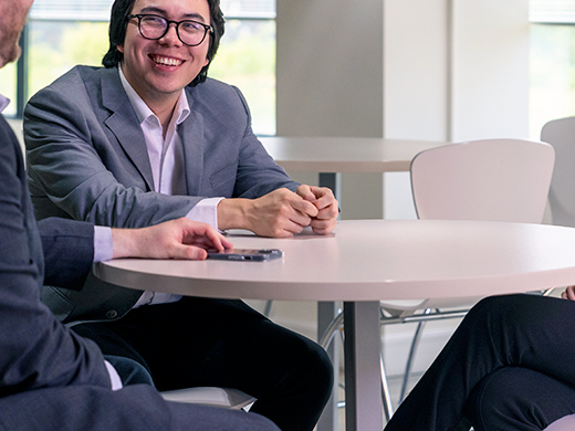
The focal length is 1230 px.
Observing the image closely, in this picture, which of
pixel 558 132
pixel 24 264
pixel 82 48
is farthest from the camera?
pixel 82 48

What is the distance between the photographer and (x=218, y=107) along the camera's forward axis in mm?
2681

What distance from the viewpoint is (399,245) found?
2.11 m

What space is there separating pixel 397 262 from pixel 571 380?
49 cm

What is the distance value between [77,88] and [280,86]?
2904mm

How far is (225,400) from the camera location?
226 cm

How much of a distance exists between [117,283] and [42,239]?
20cm

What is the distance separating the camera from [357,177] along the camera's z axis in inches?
199

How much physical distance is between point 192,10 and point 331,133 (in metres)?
2.65

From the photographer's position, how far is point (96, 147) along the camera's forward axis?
8.11ft

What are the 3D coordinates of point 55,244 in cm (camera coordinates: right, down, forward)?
(-38, 5, 202)

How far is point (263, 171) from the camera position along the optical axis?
8.80ft

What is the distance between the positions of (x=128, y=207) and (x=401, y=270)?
2.24 ft

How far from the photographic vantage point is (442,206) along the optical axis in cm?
314

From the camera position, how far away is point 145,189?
98.9 inches

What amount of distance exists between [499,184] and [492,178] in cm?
2

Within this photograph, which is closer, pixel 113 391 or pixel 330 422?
pixel 113 391

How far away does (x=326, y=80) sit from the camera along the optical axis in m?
5.15

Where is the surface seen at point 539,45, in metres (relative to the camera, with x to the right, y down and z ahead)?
(1.09, -0.73, 5.35)

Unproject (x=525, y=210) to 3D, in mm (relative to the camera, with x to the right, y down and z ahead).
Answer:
(633, -13, 3285)

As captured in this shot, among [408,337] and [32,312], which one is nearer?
[32,312]

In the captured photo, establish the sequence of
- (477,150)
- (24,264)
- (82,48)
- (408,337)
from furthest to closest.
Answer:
(82,48), (408,337), (477,150), (24,264)

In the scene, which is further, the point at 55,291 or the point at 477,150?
the point at 477,150
